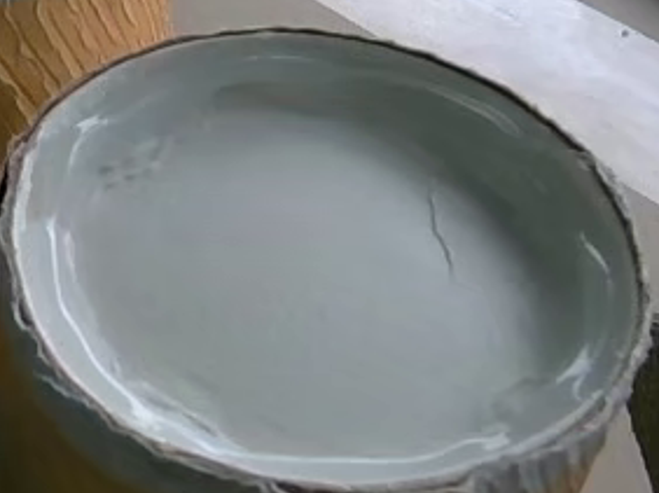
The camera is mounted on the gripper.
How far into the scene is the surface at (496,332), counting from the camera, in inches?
3.0
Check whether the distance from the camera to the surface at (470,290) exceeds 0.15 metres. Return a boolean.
False
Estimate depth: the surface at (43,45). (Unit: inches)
4.0
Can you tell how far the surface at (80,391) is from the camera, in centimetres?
6.4
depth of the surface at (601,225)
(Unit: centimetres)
8.2
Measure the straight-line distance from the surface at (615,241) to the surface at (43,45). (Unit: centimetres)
6.4
